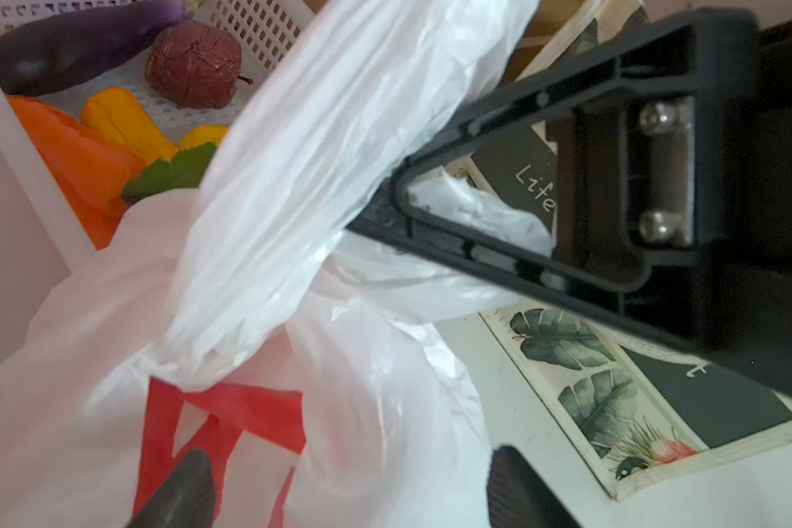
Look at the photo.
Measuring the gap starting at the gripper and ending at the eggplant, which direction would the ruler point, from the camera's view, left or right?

Left.

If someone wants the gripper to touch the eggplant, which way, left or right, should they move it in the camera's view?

Left.

